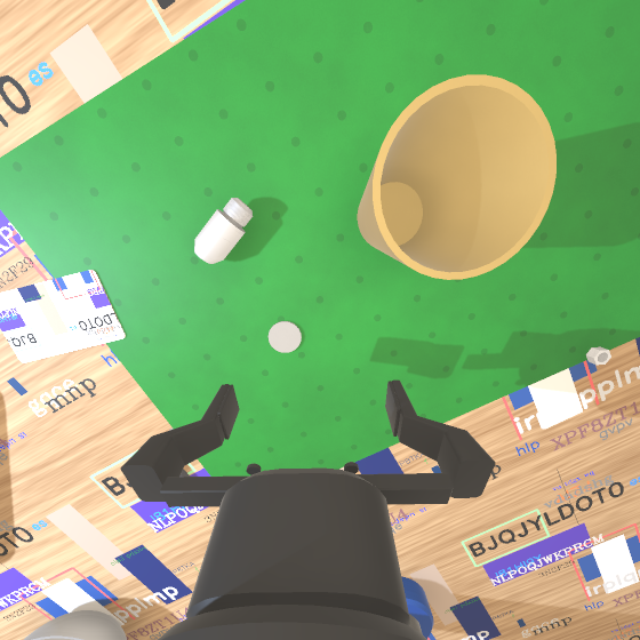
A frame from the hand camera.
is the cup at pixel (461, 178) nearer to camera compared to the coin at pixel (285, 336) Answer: yep
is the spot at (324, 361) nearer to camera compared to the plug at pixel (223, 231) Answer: nope
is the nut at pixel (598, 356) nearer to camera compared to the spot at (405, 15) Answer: nope
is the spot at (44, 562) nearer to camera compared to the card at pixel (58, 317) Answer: nope
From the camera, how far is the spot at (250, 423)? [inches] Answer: 8.9 in, roughly.
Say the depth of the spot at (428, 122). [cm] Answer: About 10.8 cm.
